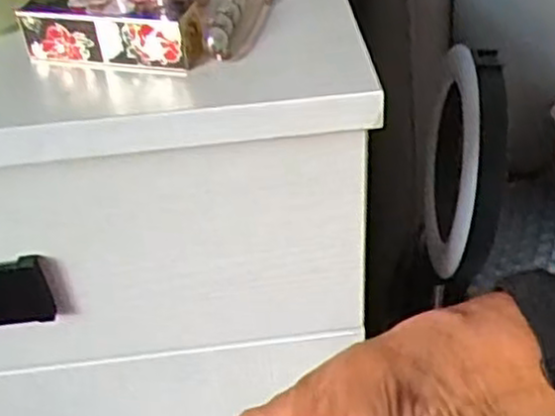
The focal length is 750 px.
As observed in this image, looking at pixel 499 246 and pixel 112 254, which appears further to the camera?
pixel 499 246

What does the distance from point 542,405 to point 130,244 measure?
19.6cm

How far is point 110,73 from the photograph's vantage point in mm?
329

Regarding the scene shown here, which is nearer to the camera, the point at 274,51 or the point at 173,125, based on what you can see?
the point at 173,125

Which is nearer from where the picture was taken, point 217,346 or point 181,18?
point 181,18

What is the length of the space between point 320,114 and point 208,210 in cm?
7.3

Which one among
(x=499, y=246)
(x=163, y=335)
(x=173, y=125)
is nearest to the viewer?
(x=173, y=125)

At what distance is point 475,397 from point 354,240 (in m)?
0.100

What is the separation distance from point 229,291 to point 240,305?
0.040ft

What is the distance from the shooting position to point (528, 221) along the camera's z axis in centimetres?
69.8

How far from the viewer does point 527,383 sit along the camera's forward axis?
0.998ft

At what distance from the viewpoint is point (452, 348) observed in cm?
30.5

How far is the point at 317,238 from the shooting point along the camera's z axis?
0.363 m

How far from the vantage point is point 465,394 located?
0.995 ft

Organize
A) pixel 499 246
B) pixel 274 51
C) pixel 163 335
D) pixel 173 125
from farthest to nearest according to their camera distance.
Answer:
1. pixel 499 246
2. pixel 163 335
3. pixel 274 51
4. pixel 173 125

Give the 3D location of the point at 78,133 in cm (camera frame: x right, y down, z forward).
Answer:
(-7.9, -3.0, 30.1)

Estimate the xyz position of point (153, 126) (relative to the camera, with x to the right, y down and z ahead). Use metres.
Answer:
(-0.049, -0.033, 0.302)

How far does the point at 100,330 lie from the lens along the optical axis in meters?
0.384

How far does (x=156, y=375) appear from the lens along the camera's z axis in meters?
0.412

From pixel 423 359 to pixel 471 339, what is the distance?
2.3cm

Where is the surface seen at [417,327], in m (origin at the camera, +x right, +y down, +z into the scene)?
(0.058, 0.050, 0.308)

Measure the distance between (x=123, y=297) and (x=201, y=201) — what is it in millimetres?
72

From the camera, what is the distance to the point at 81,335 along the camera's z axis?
1.263ft
